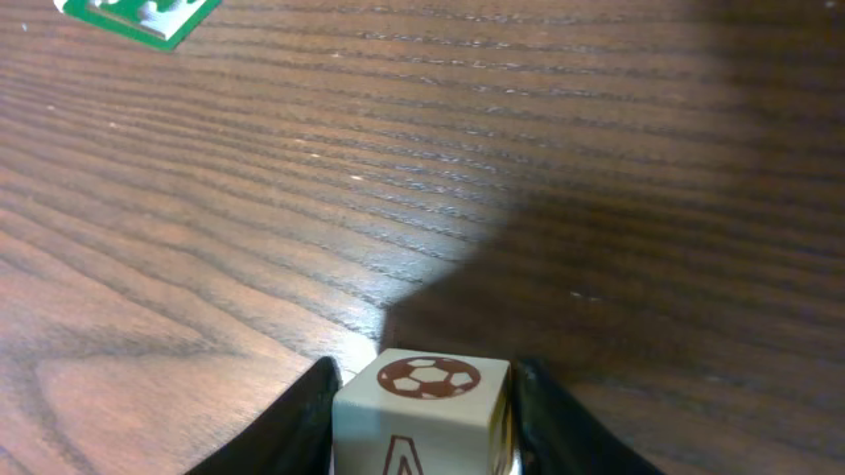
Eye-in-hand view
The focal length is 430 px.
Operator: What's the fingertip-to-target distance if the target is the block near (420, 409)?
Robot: 0.019 m
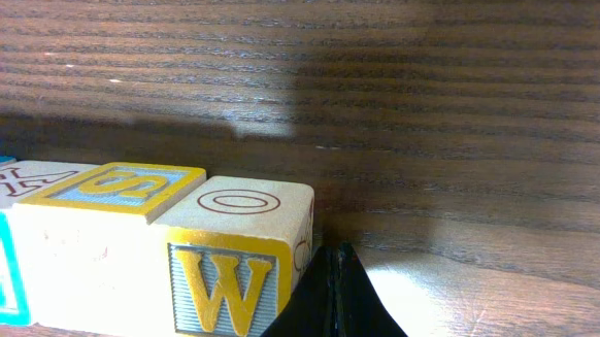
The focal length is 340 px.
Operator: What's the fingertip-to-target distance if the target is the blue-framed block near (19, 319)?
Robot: 0.075 m
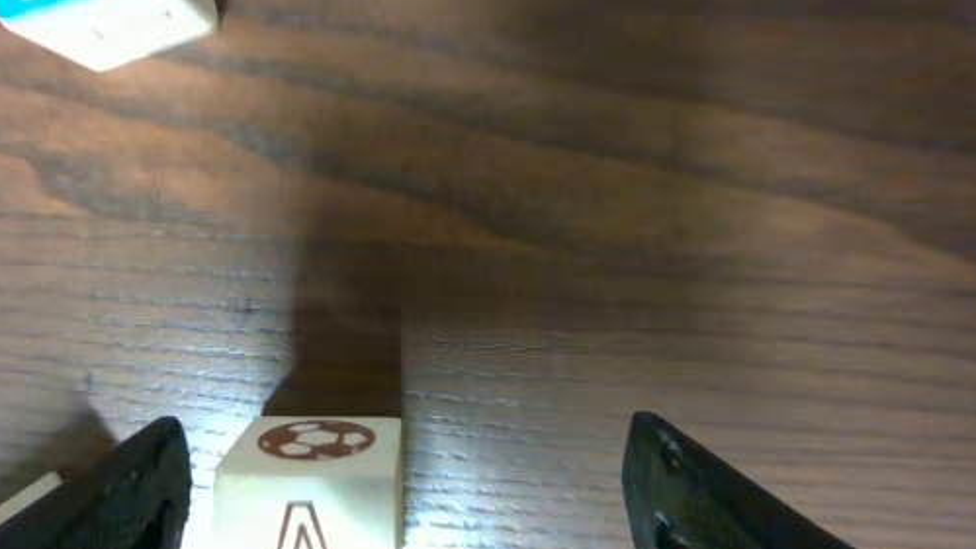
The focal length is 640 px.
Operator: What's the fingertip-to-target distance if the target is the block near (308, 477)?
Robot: 0.017 m
